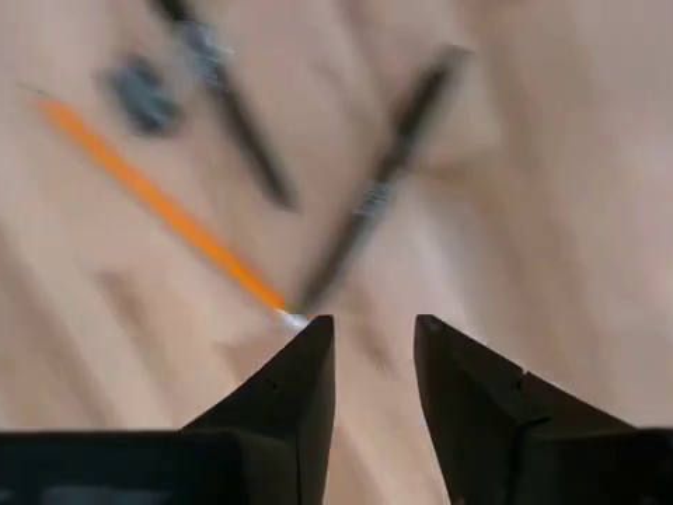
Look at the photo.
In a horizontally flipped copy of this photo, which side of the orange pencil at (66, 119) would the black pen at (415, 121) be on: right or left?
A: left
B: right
A
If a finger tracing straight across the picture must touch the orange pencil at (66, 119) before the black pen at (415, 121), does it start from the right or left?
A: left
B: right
A
